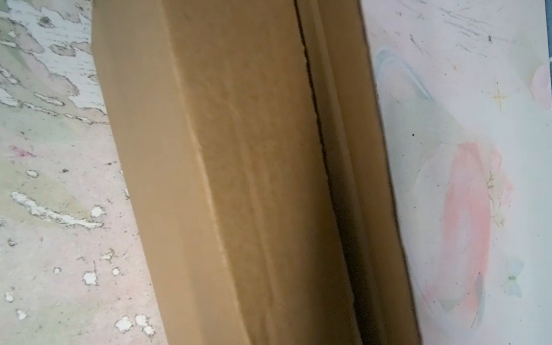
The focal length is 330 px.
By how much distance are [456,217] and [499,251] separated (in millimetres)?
81

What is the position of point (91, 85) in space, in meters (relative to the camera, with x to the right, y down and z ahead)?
(-0.100, -0.044, 0.211)

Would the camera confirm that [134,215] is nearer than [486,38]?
Yes

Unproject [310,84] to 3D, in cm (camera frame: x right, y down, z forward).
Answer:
(1.0, -2.0, 8.6)

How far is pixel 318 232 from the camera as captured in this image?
3.18 inches

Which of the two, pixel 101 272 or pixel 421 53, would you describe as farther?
pixel 421 53

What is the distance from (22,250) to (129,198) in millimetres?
53

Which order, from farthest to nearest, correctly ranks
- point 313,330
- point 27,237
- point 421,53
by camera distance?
point 421,53 → point 27,237 → point 313,330

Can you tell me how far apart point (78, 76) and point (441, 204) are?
29.5 cm

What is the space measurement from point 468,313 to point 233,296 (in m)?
0.323

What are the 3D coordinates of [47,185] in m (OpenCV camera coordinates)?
(-0.117, 0.008, 0.198)

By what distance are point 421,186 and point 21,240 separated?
0.285m

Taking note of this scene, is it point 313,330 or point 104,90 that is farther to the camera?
point 104,90

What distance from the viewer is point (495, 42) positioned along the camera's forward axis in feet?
1.165

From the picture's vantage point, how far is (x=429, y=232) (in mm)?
291

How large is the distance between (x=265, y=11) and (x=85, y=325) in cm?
18.9

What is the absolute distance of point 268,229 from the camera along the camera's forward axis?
7.9 cm

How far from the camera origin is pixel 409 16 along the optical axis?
308 mm

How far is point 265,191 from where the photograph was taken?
0.262 ft

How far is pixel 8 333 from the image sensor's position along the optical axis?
7.27 inches

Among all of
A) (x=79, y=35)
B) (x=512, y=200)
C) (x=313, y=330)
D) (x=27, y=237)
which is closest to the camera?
(x=313, y=330)

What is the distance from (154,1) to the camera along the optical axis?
8.4 cm

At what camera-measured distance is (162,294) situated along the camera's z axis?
181 mm
